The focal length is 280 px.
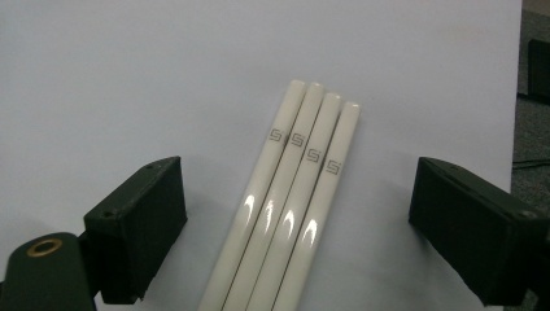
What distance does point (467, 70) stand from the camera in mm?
133

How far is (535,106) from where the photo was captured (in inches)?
35.70

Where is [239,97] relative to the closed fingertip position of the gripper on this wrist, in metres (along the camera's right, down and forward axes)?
(-0.024, -0.032, 0.012)

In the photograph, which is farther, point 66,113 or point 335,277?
point 66,113

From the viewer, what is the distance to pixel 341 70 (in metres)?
0.13

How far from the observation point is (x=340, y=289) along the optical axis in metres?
0.09

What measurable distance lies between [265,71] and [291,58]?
1.5 centimetres

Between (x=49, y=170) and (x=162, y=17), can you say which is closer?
(x=49, y=170)

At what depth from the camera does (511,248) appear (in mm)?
57

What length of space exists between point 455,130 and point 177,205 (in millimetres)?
114

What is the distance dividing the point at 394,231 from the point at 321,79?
2.84 inches

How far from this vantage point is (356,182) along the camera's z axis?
0.352ft

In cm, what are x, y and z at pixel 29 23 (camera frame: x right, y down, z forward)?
(-12.8, -6.9, 14.7)

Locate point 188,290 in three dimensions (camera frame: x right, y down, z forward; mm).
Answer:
(-27, 43, 90)

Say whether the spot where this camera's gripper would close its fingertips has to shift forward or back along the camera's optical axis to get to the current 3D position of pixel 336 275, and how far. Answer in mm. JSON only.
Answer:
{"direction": "back", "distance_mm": 20}

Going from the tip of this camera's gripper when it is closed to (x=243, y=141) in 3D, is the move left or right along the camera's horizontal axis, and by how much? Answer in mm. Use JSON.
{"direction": "left", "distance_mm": 21}

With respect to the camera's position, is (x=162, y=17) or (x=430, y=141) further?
(x=162, y=17)

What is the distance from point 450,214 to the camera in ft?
0.24

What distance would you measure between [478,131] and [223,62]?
4.57 inches

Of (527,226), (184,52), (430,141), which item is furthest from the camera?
(184,52)

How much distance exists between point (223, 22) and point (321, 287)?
132 millimetres

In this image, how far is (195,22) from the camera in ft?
0.48

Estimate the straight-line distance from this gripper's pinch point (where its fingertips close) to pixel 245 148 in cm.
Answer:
2.2

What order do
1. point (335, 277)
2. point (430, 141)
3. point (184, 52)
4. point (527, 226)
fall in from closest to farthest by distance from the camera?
point (527, 226) < point (335, 277) < point (430, 141) < point (184, 52)

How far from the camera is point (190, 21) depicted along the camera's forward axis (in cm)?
14.8

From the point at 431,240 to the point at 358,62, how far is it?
0.09 meters

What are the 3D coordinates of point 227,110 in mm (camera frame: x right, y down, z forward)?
(-20, -19, 122)
